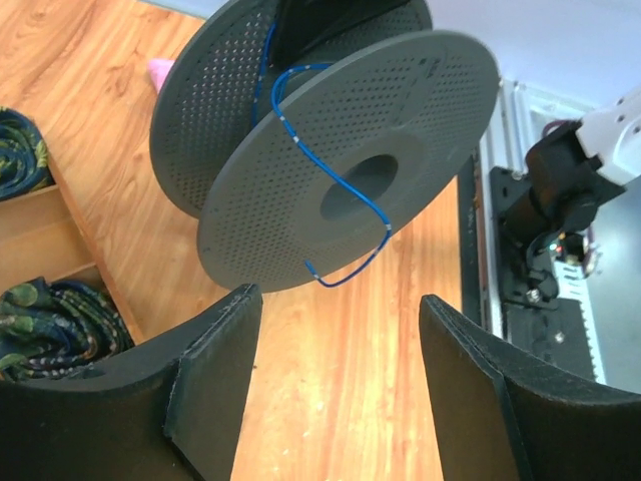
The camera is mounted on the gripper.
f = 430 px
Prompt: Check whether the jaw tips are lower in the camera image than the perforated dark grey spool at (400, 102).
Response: yes

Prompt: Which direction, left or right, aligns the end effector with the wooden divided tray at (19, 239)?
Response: left

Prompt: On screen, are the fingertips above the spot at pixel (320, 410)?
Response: yes

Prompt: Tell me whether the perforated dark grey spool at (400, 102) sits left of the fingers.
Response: no

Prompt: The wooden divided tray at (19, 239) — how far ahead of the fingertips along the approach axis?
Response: roughly 161 mm

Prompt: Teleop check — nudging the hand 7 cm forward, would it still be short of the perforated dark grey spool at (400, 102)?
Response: yes

